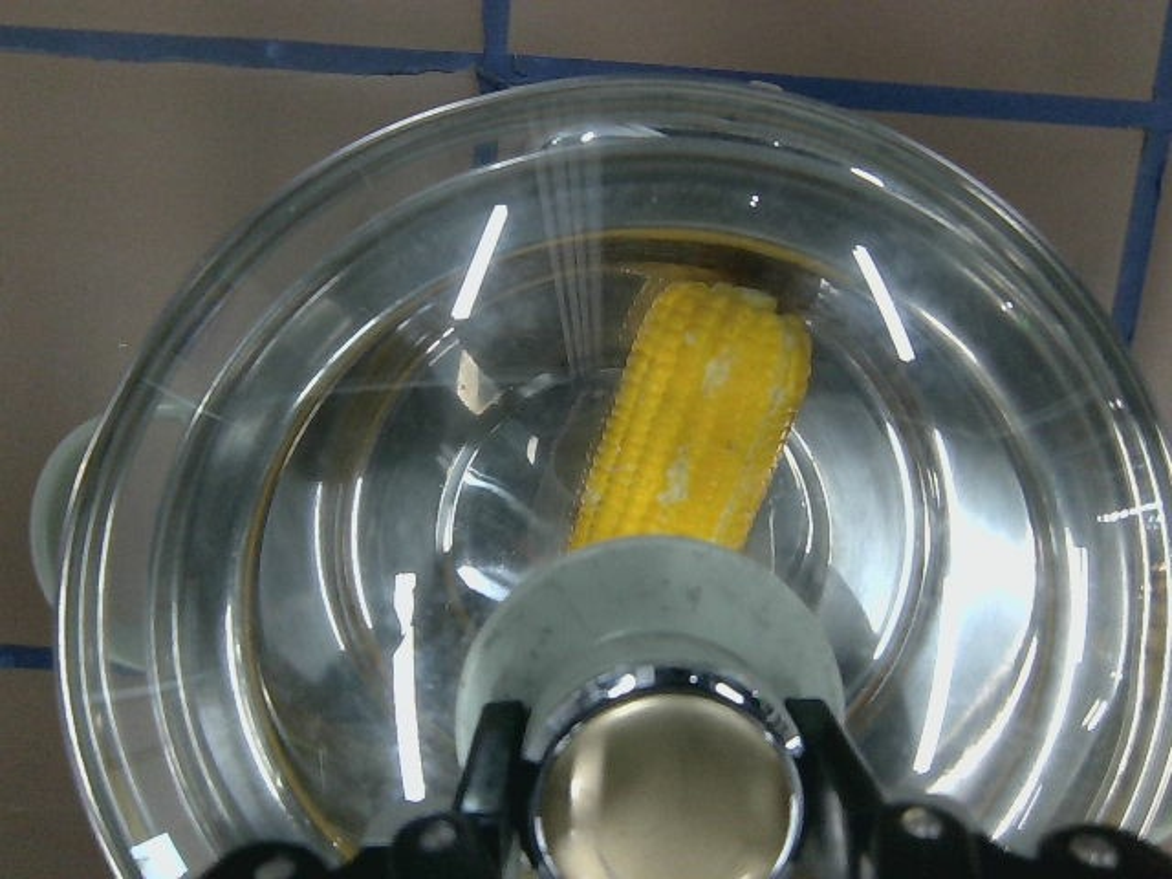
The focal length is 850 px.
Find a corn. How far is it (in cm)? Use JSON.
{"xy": [705, 431], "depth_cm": 22.9}
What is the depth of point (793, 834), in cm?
13.0
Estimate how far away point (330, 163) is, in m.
0.177
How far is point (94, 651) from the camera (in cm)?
18.5
